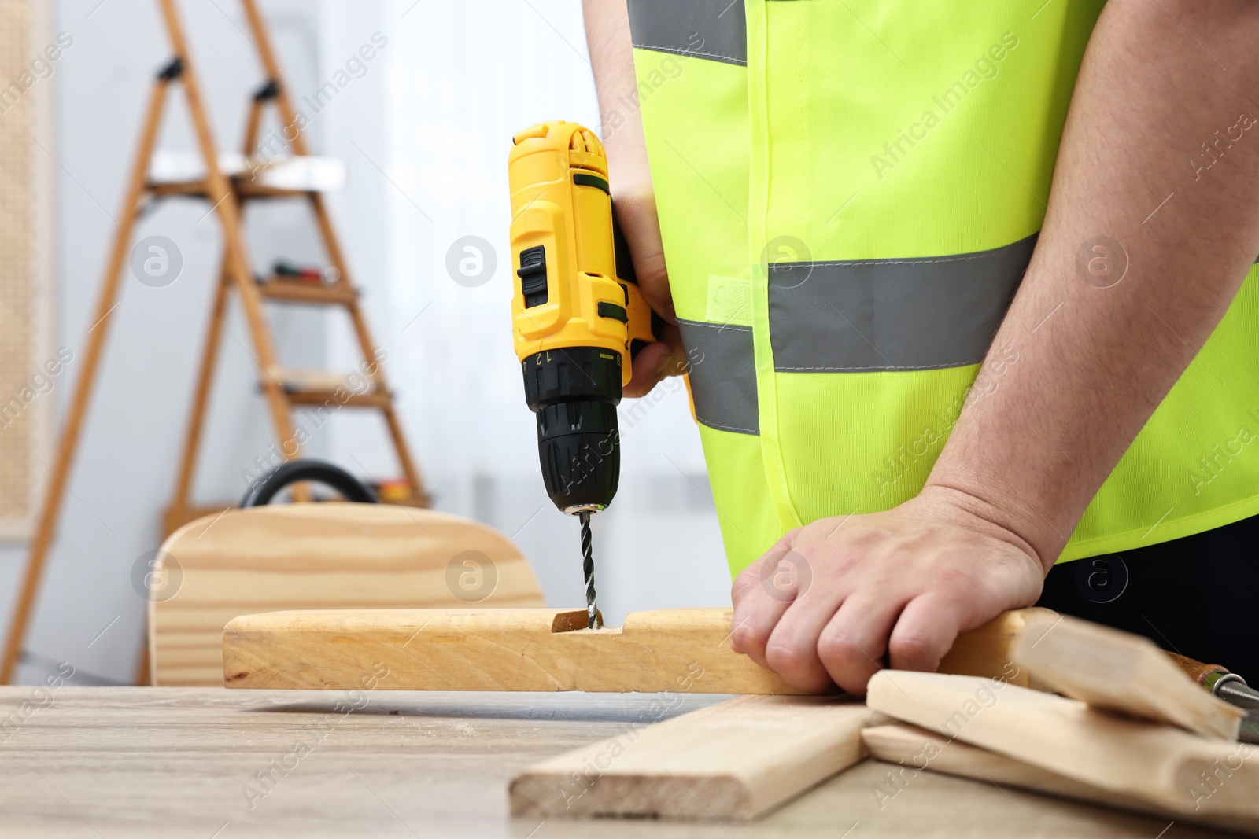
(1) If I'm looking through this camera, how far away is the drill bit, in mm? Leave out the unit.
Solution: 687
